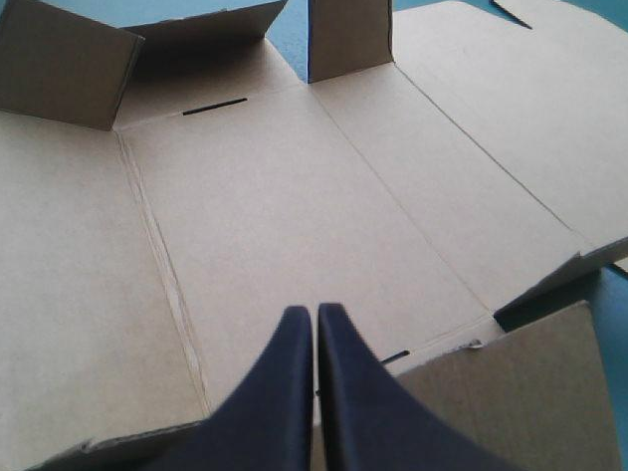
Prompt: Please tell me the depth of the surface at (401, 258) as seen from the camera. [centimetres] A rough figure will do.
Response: 34 centimetres

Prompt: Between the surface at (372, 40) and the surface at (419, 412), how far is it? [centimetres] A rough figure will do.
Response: 43 centimetres

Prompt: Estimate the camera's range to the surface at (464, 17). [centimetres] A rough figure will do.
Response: 56 centimetres

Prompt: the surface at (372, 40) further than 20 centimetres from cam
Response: yes

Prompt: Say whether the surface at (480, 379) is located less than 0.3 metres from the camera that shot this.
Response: yes

